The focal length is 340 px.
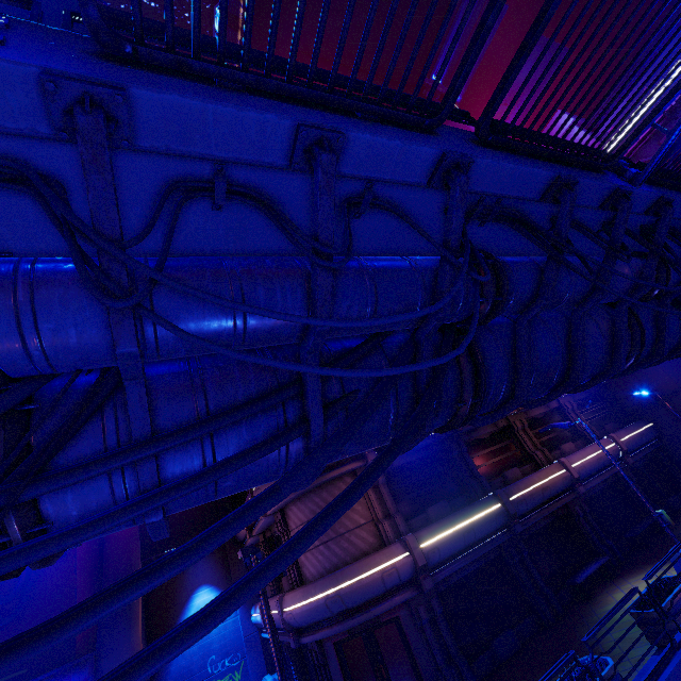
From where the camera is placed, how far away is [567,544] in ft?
52.4

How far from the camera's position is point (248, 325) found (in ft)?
9.53

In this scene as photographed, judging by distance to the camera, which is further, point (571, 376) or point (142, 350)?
point (571, 376)

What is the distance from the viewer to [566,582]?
13.9 m

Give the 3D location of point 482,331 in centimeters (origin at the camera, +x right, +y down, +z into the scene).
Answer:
(218, -14, 522)

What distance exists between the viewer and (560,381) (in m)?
6.09

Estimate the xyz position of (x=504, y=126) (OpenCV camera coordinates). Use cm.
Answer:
(272, -355, 563)

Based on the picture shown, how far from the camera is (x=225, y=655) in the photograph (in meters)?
19.4

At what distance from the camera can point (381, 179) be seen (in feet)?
10.9

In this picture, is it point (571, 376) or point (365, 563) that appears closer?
point (571, 376)

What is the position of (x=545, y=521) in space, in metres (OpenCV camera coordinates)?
(9.72, 8.61, 16.16)

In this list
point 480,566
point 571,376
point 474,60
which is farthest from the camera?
point 480,566

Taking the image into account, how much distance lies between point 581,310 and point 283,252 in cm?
508

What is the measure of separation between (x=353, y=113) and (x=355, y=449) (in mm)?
3552

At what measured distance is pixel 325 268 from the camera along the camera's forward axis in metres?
2.91

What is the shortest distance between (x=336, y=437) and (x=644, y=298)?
7401 mm

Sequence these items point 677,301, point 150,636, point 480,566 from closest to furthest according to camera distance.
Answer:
point 677,301 → point 480,566 → point 150,636

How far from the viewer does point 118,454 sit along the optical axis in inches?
101

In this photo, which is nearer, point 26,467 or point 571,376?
point 26,467

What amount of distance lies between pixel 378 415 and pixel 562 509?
1798 centimetres

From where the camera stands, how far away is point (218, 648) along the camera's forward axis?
1947cm

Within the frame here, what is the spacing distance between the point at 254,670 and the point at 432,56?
26922 millimetres

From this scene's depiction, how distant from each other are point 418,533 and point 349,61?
6314 cm
